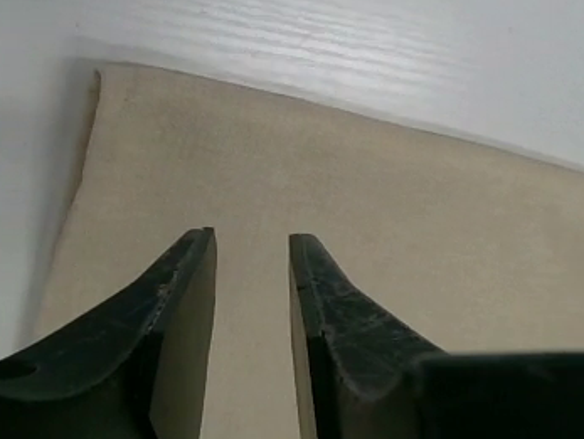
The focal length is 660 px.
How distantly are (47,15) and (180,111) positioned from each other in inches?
2.12

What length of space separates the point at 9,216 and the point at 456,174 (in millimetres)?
184

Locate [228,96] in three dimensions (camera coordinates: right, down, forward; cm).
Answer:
(-2.3, -4.4, 23.5)

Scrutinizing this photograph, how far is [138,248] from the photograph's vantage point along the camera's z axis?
242mm

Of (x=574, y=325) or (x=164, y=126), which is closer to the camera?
(x=164, y=126)

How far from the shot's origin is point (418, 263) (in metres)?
0.300

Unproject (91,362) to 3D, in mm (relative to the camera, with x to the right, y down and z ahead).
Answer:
(-23, 16, 76)

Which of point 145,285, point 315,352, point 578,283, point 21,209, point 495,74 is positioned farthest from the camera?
point 578,283

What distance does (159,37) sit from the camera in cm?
21.8

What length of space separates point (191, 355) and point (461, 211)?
202 millimetres

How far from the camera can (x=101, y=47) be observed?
212 mm

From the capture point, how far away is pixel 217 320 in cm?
26.7

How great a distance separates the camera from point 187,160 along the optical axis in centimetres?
23.8

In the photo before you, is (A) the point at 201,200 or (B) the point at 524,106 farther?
(B) the point at 524,106

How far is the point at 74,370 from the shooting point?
73 mm

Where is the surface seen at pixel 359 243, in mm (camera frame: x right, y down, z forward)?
(28, 10, 282)

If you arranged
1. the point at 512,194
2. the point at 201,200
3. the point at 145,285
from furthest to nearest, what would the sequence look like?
the point at 512,194, the point at 201,200, the point at 145,285

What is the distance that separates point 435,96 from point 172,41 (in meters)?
0.114

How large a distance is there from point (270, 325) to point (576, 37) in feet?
0.615

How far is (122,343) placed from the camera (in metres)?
0.084

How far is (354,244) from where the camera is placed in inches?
11.08

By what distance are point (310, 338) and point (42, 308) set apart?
0.173m

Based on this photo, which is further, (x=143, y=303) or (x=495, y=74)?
(x=495, y=74)
